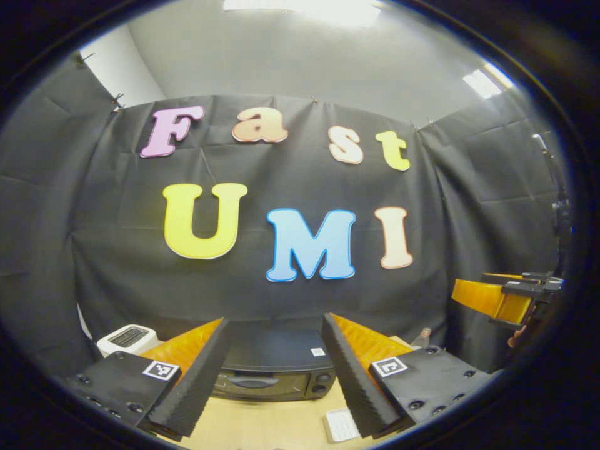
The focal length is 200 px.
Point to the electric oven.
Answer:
(272, 371)

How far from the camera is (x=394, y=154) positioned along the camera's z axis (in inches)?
38.64

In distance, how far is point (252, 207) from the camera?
0.775 m

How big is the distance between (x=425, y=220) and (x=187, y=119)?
1.383 metres

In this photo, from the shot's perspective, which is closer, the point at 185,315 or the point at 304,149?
the point at 185,315

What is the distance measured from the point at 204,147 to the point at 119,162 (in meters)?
0.452

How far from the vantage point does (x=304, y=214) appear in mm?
823

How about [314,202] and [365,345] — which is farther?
[314,202]

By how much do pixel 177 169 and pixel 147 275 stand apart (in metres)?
0.532

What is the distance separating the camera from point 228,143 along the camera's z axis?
789mm

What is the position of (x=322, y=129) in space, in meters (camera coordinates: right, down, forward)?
(0.132, -0.548, 0.909)

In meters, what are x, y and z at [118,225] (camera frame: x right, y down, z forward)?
(-0.762, -0.001, 0.587)

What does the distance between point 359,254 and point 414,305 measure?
0.487 m

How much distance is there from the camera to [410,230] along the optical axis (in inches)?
36.25

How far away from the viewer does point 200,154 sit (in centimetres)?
75.0

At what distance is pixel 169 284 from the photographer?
634 millimetres

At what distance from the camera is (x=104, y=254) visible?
1.764 feet

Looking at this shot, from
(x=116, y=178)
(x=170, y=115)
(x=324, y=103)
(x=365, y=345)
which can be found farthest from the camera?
(x=324, y=103)
